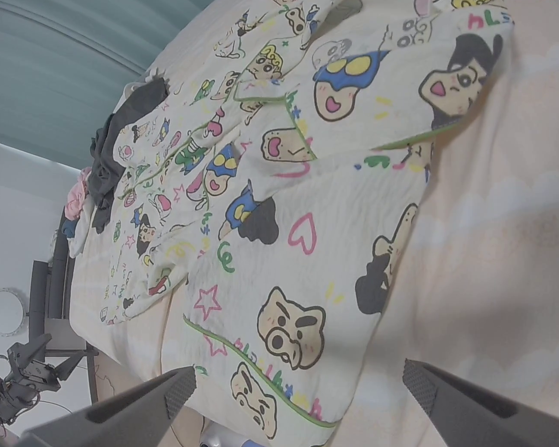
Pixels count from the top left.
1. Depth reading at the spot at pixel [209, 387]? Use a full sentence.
In camera coordinates, the spot at pixel [209, 387] has a depth of 6.1 in.
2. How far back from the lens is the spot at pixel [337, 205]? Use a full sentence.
The spot at pixel [337, 205] sits 4.5 in from the camera.
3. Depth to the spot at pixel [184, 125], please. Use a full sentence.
The spot at pixel [184, 125] has a depth from the camera of 11.7 in.
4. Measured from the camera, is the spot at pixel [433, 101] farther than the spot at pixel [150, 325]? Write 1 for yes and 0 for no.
0
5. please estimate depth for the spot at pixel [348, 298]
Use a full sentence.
In this image, the depth of the spot at pixel [348, 298] is roughly 3.9 in.
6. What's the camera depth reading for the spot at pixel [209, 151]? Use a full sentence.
Relative to the camera, the spot at pixel [209, 151] sits at a depth of 8.9 in.
